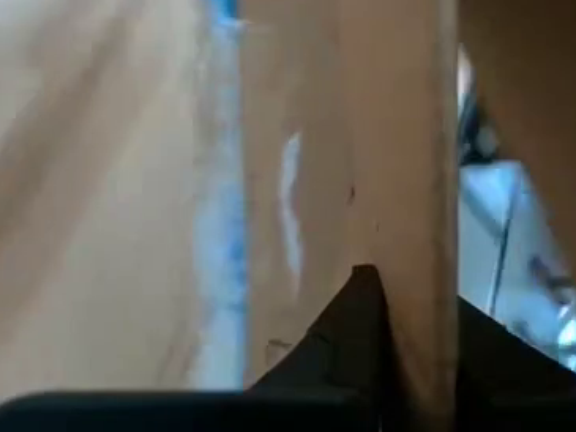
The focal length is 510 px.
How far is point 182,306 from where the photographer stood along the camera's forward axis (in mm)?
285

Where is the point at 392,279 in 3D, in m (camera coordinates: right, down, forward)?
(0.019, 0.012, 0.093)

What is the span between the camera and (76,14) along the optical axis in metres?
0.26

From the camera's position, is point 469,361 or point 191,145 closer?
point 469,361

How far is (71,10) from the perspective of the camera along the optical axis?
0.838 feet

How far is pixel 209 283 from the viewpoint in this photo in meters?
0.30

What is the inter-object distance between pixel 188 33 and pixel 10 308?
0.556 ft

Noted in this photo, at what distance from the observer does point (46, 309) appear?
240mm

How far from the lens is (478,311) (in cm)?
8.0

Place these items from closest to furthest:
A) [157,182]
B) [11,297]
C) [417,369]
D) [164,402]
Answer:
1. [164,402]
2. [417,369]
3. [11,297]
4. [157,182]

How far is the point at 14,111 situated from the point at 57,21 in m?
0.05

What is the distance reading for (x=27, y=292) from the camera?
0.24 meters

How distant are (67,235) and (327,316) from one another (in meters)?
0.20

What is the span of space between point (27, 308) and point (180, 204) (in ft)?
0.29

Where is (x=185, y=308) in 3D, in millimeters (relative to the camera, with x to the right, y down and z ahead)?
(-55, 50, 287)

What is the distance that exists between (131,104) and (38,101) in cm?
4.4

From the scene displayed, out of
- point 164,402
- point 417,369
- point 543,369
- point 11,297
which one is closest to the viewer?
point 164,402

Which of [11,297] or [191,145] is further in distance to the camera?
[191,145]

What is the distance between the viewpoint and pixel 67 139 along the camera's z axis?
25.1 centimetres

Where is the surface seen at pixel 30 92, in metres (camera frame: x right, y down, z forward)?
(-0.114, -0.056, 0.241)

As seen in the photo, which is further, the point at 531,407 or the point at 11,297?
the point at 11,297

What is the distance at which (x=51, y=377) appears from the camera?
0.24 m

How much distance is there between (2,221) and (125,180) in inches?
2.28
